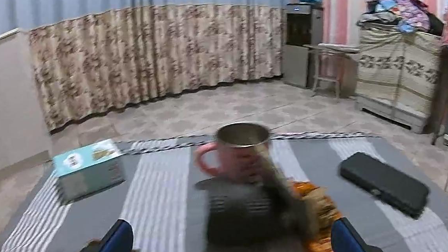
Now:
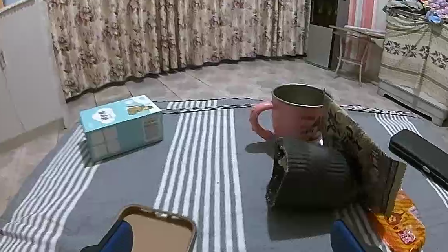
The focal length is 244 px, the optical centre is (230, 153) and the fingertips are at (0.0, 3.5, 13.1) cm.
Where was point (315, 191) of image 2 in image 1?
[237, 227]
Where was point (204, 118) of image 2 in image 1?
[162, 158]
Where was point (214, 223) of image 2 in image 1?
out of view
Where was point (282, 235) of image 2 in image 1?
out of view
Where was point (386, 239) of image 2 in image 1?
out of view
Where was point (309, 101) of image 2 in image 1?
[249, 140]
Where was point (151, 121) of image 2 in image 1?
[113, 165]
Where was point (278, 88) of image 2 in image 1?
[222, 127]
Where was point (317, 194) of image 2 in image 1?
[240, 229]
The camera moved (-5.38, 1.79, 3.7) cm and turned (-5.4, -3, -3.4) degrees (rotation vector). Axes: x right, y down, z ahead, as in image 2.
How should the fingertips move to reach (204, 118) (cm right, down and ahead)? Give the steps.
Same point in image 1: (162, 158)
Lens distortion: too large to triangulate
Estimated depth ~ 37.9 cm
Right of the camera ~ -4.0 cm
Down from the camera ~ -5.6 cm
Offset = (right, down, depth) - fingertips = (-4.0, -5.6, 37.9) - (0.0, 3.5, 13.1) = (-4.0, -9.1, 24.8) cm
Between the fingers? no
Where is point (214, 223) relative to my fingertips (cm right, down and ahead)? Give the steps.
Same point in image 1: out of view, so can't triangulate
Estimated depth ~ 21.1 cm
Right of the camera = (x - centre x) * depth / focal length = (214 - 230) * 21.1 / 244 = -1.4 cm
Down from the camera = (y - centre y) * depth / focal length = (223 - 153) * 21.1 / 244 = 6.1 cm
Offset = (right, down, depth) - fingertips = (-1.4, 6.1, 21.1) - (0.0, 3.5, 13.1) = (-1.4, 2.6, 8.0) cm
Between the fingers? no
